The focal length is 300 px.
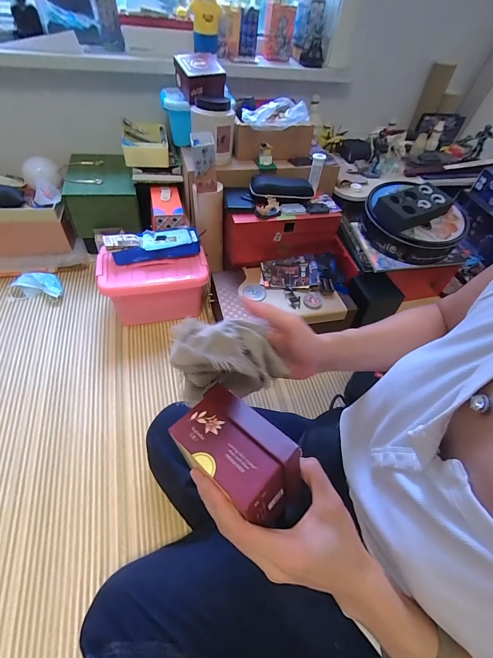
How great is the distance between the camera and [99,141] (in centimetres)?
96.5

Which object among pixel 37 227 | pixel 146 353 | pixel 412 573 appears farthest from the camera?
pixel 37 227

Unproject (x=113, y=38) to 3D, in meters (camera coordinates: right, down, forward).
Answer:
(-0.362, -0.791, 0.816)

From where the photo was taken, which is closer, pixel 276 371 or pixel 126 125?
pixel 276 371

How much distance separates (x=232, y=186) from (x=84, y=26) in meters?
0.619

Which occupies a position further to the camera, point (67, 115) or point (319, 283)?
point (67, 115)

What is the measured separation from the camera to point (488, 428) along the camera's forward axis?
203 mm

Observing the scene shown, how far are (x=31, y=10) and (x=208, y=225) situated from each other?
68.0 cm

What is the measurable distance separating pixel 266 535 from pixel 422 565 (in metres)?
0.127

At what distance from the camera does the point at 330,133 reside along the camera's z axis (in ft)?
3.295

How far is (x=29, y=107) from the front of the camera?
867 millimetres

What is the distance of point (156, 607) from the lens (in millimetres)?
392

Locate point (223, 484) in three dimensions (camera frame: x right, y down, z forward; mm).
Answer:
(-17, 118, 227)

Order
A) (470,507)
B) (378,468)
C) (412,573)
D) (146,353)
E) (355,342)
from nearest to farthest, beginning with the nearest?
(470,507)
(412,573)
(378,468)
(355,342)
(146,353)

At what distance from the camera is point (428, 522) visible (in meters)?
0.231

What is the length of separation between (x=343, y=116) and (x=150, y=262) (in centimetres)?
87.0

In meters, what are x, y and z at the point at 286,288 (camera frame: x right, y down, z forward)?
(0.105, -0.106, 0.776)

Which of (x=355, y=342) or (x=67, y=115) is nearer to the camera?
(x=355, y=342)

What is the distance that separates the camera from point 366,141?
39.81 inches

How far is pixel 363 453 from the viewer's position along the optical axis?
344 mm

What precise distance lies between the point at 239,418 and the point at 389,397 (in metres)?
0.159

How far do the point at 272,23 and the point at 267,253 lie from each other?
69.4 cm

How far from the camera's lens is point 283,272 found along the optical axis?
30.84 inches
